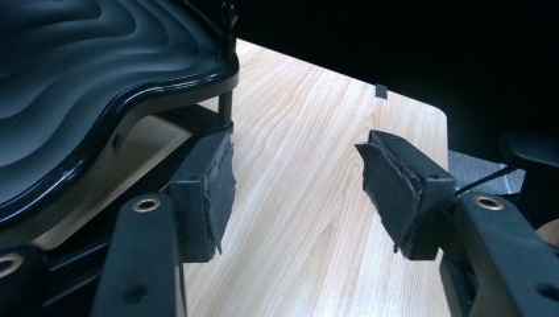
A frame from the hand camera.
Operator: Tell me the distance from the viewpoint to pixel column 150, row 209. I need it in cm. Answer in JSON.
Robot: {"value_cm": 7.2}
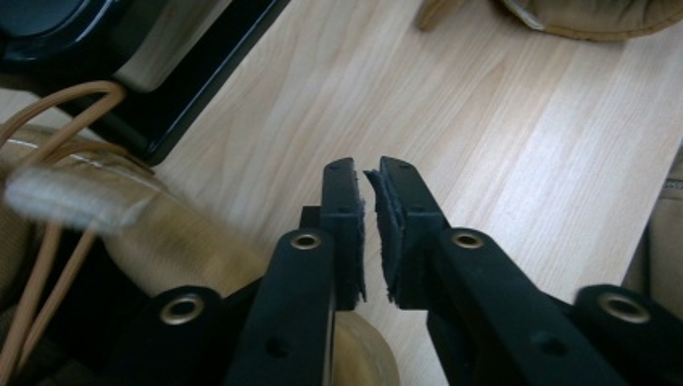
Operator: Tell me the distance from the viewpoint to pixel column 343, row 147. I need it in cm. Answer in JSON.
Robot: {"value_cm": 23.1}
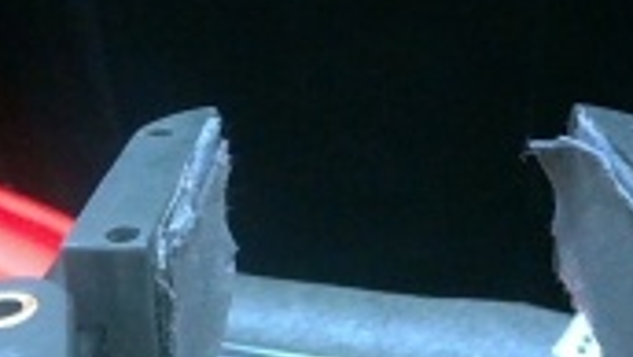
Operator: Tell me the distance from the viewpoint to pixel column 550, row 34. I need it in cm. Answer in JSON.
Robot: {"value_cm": 110.8}
